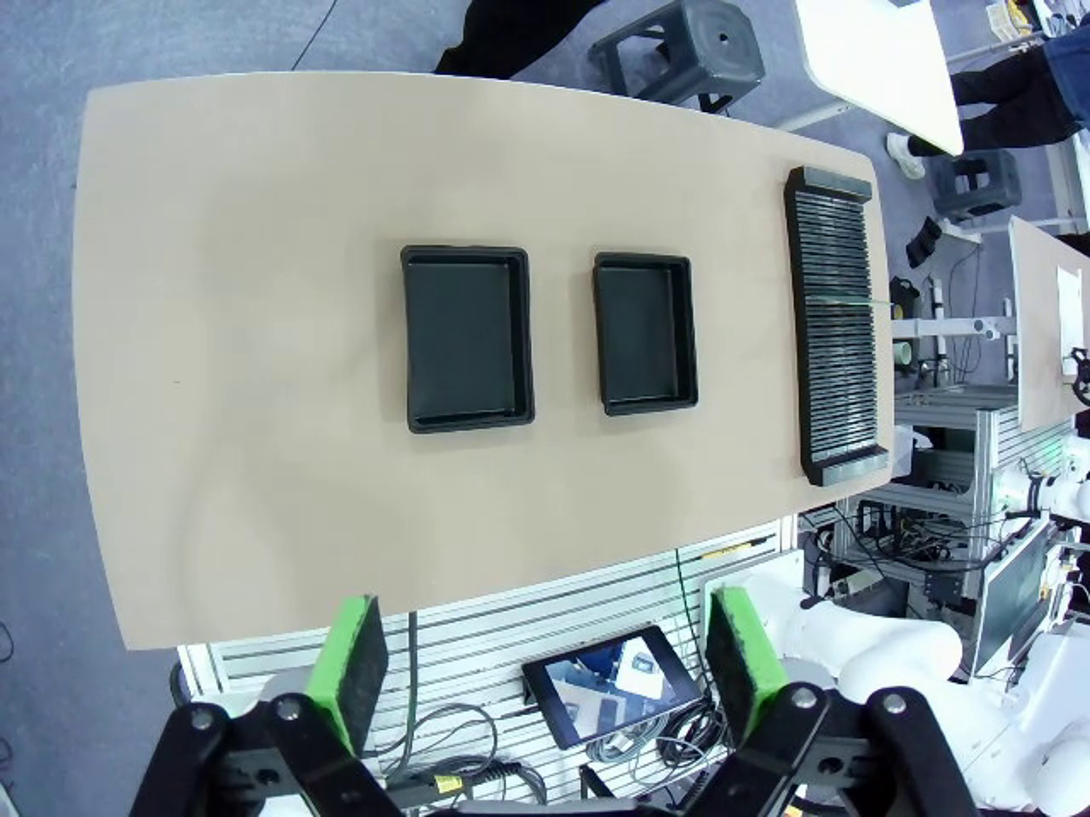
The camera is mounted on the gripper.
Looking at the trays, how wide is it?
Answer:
Roughly 130 mm
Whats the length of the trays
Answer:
Roughly 191 mm
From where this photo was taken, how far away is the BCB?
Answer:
Roughly 885 mm
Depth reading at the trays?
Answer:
Roughly 652 mm
